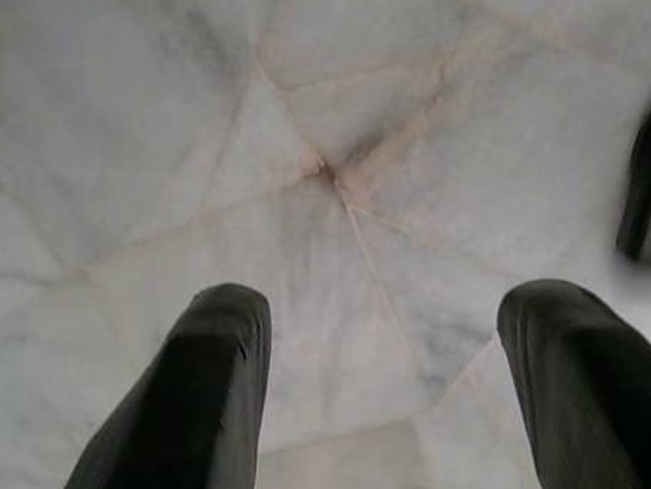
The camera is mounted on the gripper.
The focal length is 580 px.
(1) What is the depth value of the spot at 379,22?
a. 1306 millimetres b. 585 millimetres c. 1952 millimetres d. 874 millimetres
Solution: b
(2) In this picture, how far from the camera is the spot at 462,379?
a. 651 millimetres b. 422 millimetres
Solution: a
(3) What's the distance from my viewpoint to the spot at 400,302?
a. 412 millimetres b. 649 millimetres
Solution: b
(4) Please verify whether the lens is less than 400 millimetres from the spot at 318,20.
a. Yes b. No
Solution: b
